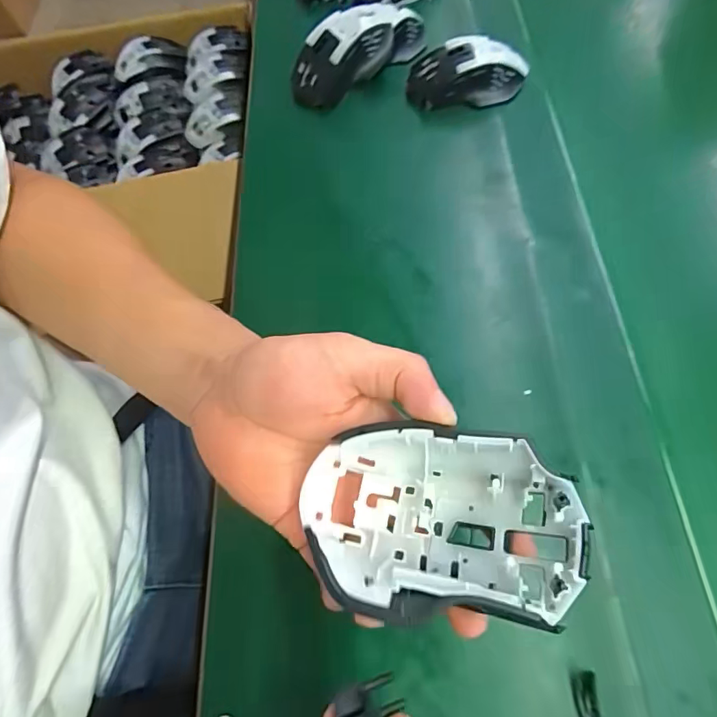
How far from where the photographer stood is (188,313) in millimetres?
277

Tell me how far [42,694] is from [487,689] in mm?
250

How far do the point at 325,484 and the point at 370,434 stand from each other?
30 millimetres

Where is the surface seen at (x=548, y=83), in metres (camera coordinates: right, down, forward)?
(0.412, -0.594, 0.957)

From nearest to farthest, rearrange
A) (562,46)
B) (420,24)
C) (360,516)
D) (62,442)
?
1. (360,516)
2. (62,442)
3. (420,24)
4. (562,46)

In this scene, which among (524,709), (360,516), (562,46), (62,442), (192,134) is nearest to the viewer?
(360,516)

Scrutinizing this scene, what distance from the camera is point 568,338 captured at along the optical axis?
33.8 centimetres

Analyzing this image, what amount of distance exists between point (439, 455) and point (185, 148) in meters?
0.670

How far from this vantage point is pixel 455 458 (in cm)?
22.1

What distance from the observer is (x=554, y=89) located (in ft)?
3.118

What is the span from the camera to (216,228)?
678 mm

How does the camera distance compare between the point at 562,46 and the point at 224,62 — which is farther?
the point at 562,46

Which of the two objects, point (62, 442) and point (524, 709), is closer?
point (524, 709)

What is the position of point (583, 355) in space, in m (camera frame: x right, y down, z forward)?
(0.164, -0.003, 0.330)

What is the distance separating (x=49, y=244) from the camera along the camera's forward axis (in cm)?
30.4

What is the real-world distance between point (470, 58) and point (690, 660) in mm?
479

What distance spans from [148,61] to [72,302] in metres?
0.625

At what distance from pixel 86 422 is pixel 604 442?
368mm

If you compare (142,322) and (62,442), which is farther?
(62,442)

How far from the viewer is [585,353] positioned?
33.0 centimetres

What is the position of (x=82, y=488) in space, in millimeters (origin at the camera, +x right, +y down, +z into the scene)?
(-185, 87, 329)

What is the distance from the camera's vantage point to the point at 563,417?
0.324 metres

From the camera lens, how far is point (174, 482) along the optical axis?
0.411 meters
